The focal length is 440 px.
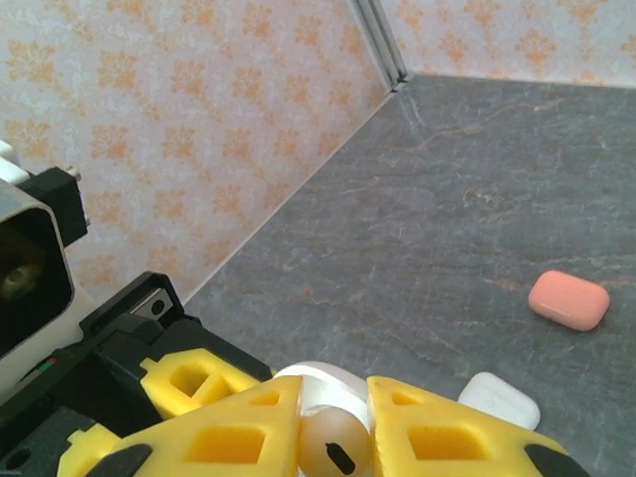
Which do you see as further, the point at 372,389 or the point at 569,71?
the point at 569,71

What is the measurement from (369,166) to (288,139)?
182mm

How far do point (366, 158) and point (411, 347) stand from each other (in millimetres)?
341

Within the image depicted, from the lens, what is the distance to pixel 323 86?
2.568ft

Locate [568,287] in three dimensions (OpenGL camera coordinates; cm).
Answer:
(21.8, -4.3, -37.3)

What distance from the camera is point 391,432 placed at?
68mm

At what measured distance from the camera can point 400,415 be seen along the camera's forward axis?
73 millimetres

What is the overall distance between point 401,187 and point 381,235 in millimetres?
86

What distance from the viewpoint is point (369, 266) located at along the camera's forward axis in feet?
1.746

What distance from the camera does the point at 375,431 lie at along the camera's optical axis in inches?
2.92

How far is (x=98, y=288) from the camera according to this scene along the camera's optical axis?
0.669 metres

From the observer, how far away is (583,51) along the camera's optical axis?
55.1 centimetres

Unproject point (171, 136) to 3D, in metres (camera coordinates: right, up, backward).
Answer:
(-0.217, 0.152, -0.660)

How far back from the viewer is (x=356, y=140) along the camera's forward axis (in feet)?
2.404

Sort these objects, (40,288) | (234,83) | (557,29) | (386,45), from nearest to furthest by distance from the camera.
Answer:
(40,288), (557,29), (234,83), (386,45)

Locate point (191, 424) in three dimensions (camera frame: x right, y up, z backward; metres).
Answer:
(-0.020, -0.030, -0.071)

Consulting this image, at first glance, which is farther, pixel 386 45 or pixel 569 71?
pixel 386 45

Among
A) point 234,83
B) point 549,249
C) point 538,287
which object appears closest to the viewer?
point 538,287

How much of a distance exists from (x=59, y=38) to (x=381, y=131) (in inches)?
18.05

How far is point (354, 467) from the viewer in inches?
3.24

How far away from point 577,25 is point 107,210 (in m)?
0.677

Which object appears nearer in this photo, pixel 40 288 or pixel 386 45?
pixel 40 288

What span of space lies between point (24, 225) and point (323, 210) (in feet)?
1.803
